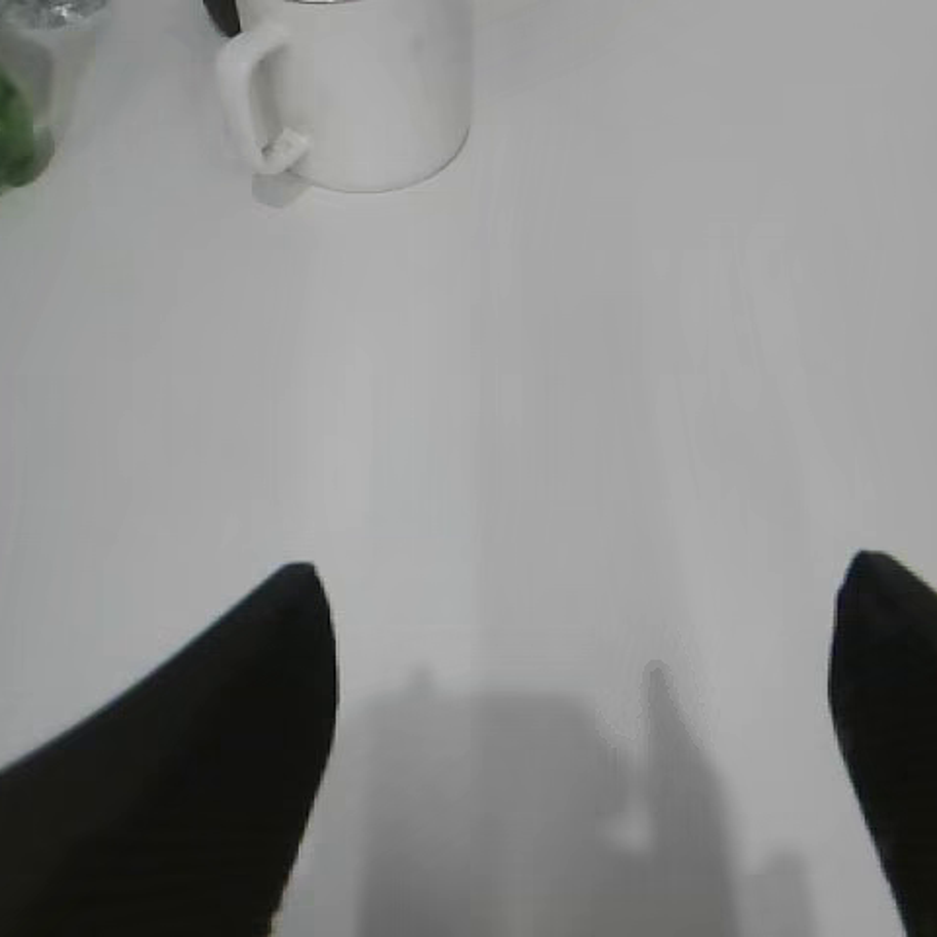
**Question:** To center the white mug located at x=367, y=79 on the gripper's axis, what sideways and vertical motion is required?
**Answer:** 7.9 cm to the left, then 4.4 cm up

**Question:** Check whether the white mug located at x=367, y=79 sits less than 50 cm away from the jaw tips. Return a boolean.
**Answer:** true

